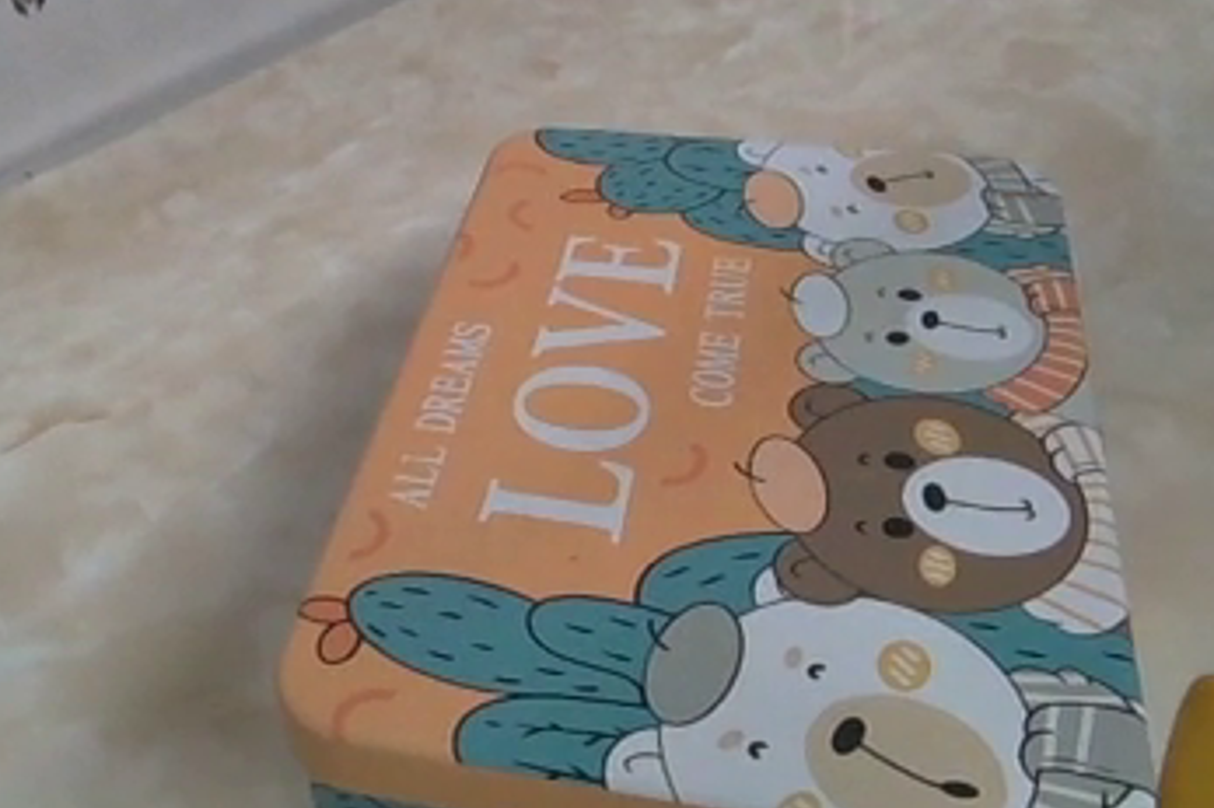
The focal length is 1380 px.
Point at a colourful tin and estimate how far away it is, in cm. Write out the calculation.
Position in the image: (711, 683)
Opposite edges: (324, 565), (1130, 627)
Apparent span = sqrt((1130 - 324)^2 + (627 - 565)^2) = 808 px
Real span: about 12.7 cm
Distance from the camera = focal length * real span / apparent span = 1380 * 12.7 / 808 = 21.7 cm
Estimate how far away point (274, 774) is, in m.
0.280
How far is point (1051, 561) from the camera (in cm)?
22.0
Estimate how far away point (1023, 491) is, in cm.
23.2
